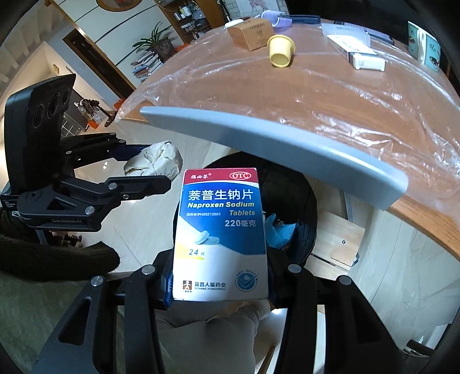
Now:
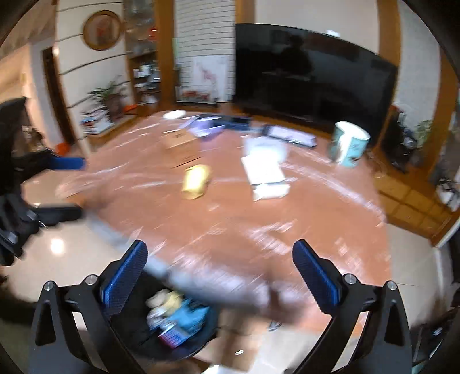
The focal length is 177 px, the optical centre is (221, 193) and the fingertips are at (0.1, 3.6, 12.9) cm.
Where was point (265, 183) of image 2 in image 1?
[360, 53]
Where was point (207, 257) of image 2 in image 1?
[318, 115]
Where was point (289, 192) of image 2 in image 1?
[387, 70]
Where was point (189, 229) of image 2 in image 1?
[287, 91]
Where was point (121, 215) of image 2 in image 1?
[196, 97]
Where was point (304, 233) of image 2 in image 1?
[417, 108]
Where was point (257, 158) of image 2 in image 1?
[342, 35]
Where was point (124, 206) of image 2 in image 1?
[199, 89]
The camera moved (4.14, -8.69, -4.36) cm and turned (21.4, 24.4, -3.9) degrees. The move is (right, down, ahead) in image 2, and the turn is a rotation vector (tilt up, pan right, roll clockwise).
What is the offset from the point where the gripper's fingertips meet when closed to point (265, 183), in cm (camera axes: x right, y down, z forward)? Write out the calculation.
Match in image 1: (360, 53)
Lens distortion: too large to triangulate
Estimated depth ~ 27.7 cm
Right of the camera = (x - centre x) * depth / focal length = (265 - 221) * 27.7 / 177 = 6.9 cm
Down from the camera = (y - centre y) * depth / focal length = (183 - 193) * 27.7 / 177 = -1.6 cm
From the fingertips = (right, down, depth) - fingertips = (6.9, -1.6, 27.7) - (0.1, 3.6, 12.9) = (6.8, -5.2, 14.8) cm
Between the fingers? no
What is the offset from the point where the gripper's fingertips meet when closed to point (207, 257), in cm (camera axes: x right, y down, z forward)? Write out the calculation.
Match in image 1: (318, 115)
Lens distortion: too large to triangulate
Estimated depth ~ 20.9 cm
Right of the camera ~ -1.7 cm
Down from the camera ~ 7.9 cm
From the fingertips = (right, down, depth) - fingertips = (-1.7, 7.9, 20.9) - (0.1, 3.6, 12.9) = (-1.8, 4.3, 8.0) cm
Between the fingers? no
